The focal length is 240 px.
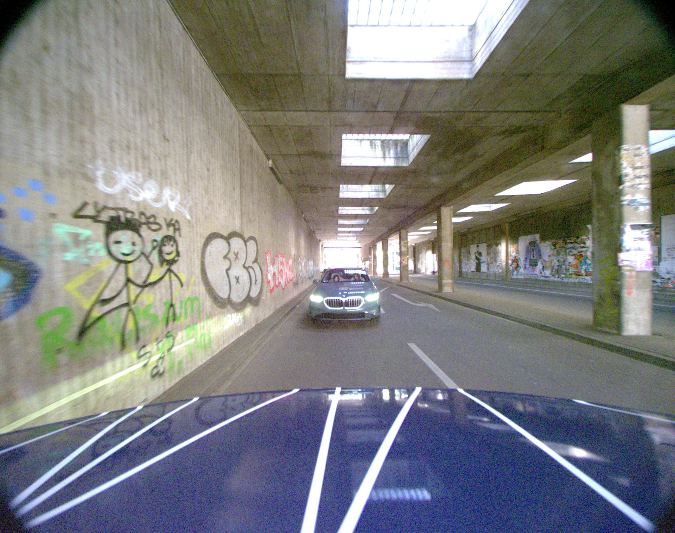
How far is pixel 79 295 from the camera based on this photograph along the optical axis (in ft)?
6.43

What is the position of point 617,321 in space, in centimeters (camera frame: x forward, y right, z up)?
(418, 491, -92)

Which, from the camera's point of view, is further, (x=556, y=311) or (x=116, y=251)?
(x=556, y=311)

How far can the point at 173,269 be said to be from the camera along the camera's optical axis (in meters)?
3.10

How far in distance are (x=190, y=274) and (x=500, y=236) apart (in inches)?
876

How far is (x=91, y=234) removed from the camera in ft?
6.78

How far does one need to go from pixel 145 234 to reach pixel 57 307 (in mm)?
1080

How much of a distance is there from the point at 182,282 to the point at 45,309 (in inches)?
60.5

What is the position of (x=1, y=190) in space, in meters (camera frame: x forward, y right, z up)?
(1.51, -2.15, 0.50)

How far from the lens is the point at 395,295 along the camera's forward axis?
41.1 feet

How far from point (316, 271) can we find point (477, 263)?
1566 centimetres

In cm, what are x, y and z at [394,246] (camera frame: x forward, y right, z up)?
(4511, 1063, 428)

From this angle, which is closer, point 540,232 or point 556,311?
point 556,311

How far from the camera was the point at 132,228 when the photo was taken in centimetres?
249

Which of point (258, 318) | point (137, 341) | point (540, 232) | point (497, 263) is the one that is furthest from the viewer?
point (497, 263)

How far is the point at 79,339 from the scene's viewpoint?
194 centimetres

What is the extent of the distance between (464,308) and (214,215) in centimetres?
798

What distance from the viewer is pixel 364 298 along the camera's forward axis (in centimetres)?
597

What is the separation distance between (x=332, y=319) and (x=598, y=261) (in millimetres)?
5346

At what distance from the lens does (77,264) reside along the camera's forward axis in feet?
6.39

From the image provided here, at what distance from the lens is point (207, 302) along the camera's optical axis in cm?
384

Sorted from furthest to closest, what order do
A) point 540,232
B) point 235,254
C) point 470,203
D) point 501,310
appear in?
point 540,232, point 470,203, point 501,310, point 235,254
